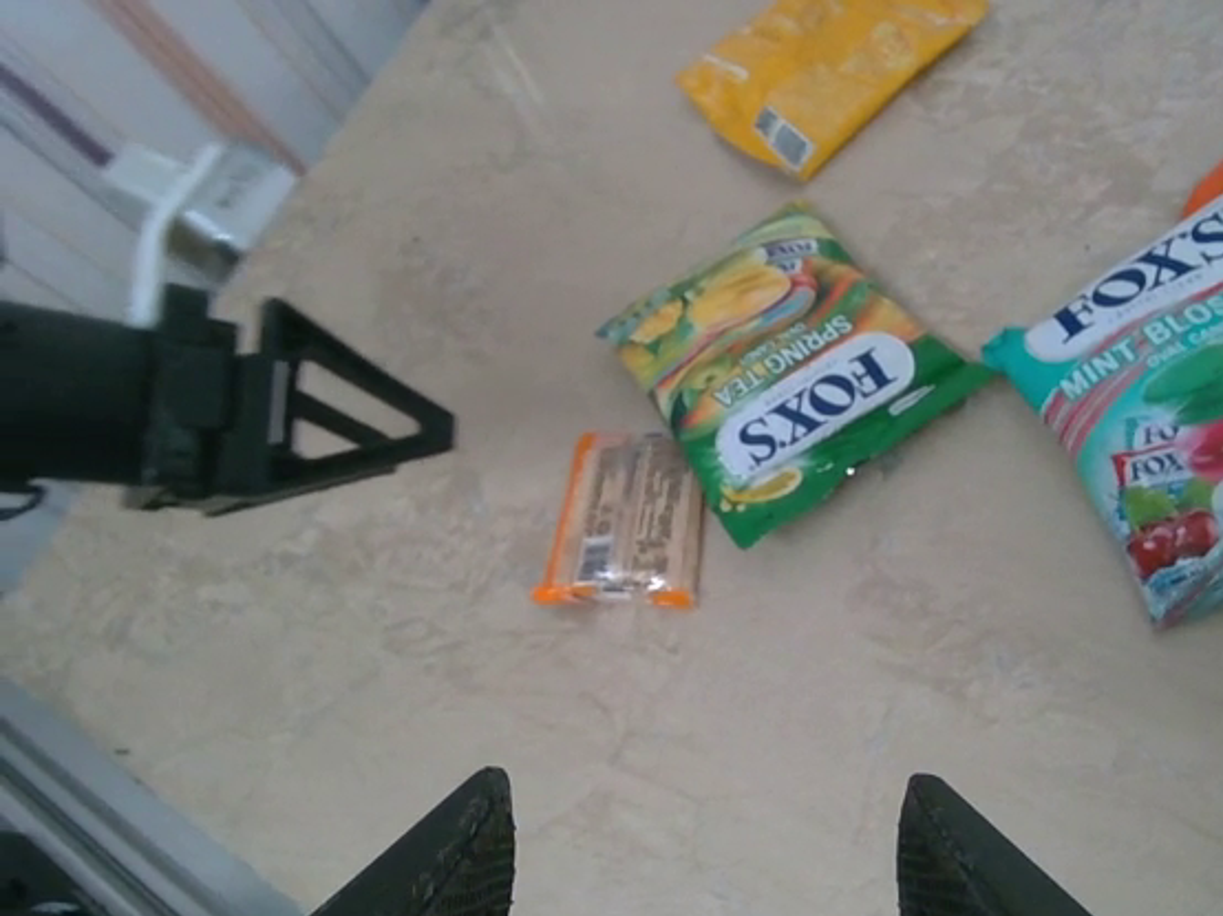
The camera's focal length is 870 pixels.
The green packet is approximately 0.121 meters in width.
